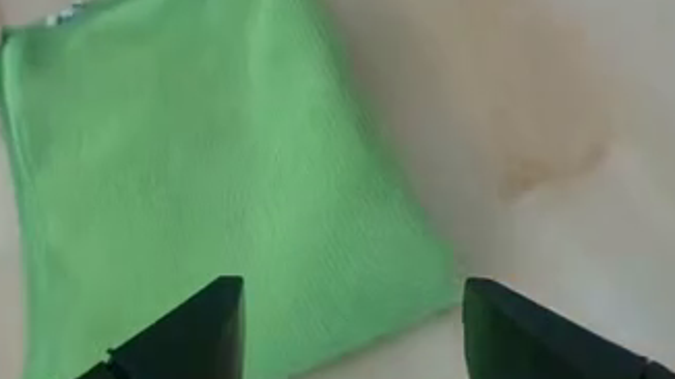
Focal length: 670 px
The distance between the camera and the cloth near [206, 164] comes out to 263 mm.
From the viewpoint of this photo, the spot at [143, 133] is 278 mm away.
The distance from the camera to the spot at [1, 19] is 331 mm.
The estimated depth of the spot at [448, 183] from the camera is 235 mm.
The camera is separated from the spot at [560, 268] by 215 mm.
